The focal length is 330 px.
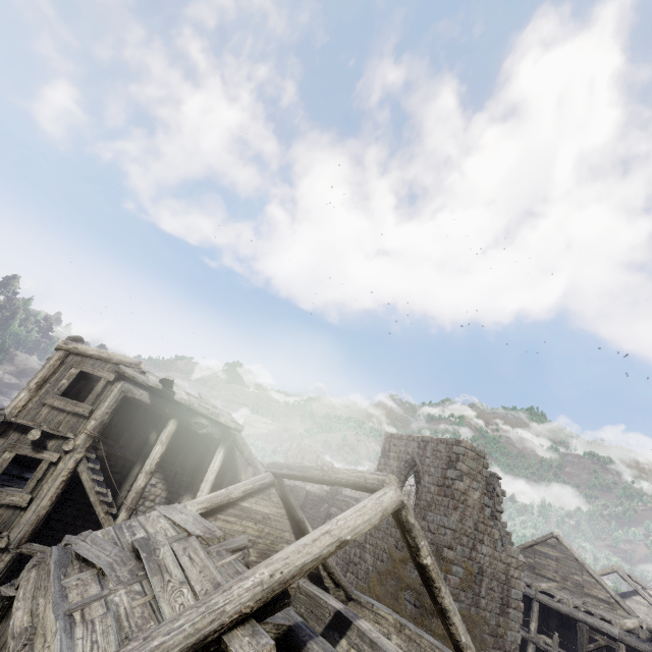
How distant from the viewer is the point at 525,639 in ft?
64.7

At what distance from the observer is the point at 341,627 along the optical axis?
8.02m

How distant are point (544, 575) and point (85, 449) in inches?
1157

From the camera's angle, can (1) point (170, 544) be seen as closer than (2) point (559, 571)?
Yes

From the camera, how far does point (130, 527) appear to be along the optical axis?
23.0 ft

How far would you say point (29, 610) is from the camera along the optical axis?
498 cm

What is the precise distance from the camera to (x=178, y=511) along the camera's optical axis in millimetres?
7336

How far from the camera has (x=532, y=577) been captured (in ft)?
75.4

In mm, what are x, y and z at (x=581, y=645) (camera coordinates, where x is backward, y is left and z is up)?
(-13828, -10825, -13547)

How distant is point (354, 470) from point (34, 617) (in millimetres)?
5704

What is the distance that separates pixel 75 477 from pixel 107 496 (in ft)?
7.36

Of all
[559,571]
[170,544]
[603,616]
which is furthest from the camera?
[559,571]

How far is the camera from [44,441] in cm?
1028

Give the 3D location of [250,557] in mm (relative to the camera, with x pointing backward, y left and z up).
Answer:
(-9016, 2099, -6410)

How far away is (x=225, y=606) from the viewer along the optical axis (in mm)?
3984

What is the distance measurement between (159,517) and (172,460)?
24.2ft

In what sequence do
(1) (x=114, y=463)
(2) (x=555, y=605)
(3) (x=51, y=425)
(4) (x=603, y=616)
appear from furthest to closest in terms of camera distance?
(2) (x=555, y=605) → (4) (x=603, y=616) → (1) (x=114, y=463) → (3) (x=51, y=425)

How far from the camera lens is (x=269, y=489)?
32.3ft

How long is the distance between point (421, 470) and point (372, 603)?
8.17 metres

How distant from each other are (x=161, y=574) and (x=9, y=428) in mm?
8632

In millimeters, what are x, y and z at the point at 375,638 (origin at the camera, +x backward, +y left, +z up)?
(-7543, -1143, -7225)

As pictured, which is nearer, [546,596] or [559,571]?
[546,596]

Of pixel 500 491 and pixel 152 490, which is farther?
pixel 500 491
